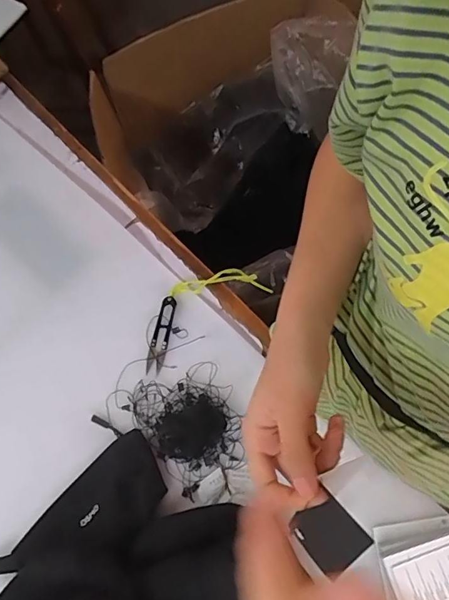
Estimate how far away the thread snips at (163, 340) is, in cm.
60.4
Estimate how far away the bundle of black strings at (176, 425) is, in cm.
56.8
